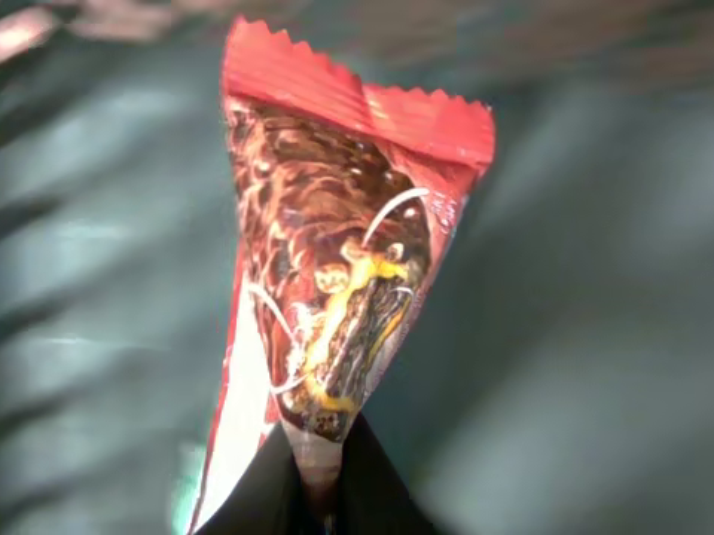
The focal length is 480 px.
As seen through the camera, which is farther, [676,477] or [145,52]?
[676,477]

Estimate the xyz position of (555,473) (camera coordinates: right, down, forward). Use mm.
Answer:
(74, 78, 188)

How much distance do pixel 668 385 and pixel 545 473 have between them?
0.055 meters

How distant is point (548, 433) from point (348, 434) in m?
0.131

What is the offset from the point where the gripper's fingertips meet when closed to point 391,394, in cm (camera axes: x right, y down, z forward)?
(2.1, 1.3, 8.4)

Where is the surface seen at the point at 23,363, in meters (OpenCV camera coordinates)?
(-0.116, 0.033, 0.158)

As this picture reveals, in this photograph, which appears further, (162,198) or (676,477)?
(676,477)

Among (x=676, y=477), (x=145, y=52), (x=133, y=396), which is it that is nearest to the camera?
(x=145, y=52)

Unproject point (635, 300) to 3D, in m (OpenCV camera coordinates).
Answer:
(0.098, 0.012, 0.178)

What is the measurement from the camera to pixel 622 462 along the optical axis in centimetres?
19.0

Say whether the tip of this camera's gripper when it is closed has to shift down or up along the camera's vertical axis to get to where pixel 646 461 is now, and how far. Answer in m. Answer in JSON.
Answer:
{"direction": "down", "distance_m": 0.040}

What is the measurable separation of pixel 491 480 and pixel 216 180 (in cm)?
14.9

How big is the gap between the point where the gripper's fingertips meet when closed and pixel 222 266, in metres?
0.083

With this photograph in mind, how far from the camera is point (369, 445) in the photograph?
0.078 meters

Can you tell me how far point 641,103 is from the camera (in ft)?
0.545

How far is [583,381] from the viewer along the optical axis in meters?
0.182

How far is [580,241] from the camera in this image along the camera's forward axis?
0.172 metres

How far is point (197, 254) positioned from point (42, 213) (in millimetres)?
52

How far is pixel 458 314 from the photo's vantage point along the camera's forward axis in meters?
0.175

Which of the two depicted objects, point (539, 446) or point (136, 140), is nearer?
point (136, 140)

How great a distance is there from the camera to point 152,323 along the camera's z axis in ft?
0.530

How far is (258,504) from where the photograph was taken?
0.199 feet

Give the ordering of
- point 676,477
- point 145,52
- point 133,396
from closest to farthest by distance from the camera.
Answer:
point 145,52
point 133,396
point 676,477

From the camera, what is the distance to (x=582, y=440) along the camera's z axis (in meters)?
0.186

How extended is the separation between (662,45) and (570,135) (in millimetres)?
41

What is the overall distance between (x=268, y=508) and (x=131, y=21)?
0.468 ft

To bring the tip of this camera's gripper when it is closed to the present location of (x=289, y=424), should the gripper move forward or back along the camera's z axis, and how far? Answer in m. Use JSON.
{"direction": "back", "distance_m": 0.025}
